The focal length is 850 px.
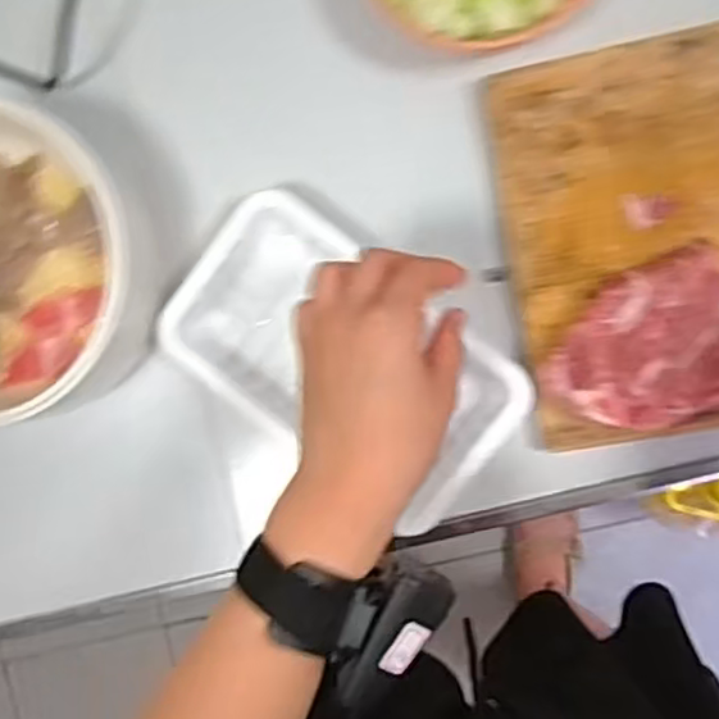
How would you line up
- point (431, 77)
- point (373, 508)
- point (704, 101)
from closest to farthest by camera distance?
point (373, 508) → point (704, 101) → point (431, 77)

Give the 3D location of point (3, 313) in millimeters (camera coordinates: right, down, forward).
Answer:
(-238, -30, 556)

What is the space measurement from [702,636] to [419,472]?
109.3 centimetres

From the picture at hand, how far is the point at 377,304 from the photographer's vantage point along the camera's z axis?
1.251 feet

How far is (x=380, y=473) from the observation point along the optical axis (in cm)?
36.3

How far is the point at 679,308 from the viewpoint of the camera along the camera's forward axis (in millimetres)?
506

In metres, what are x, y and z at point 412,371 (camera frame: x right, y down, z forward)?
(0.022, 0.006, 0.374)

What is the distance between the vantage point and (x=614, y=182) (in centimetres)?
54.3

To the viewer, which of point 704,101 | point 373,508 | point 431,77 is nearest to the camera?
point 373,508

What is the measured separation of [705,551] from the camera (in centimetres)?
128.1

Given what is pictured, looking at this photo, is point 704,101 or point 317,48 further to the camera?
point 317,48

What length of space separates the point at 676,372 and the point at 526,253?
0.12m

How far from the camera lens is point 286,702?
35.1 cm

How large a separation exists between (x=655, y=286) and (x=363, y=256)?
20.0 centimetres

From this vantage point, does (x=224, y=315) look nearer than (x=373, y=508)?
No

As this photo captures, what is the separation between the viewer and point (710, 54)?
54.5 cm

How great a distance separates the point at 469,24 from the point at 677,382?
24.6cm

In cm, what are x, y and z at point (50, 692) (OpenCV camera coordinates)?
(-54.3, 58.6, 143.1)

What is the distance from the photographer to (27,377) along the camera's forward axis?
0.55 metres

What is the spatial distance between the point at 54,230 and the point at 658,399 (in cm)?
38.6

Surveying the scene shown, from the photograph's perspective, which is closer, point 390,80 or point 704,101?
point 704,101

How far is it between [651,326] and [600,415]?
59mm

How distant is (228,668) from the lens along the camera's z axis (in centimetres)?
34.2
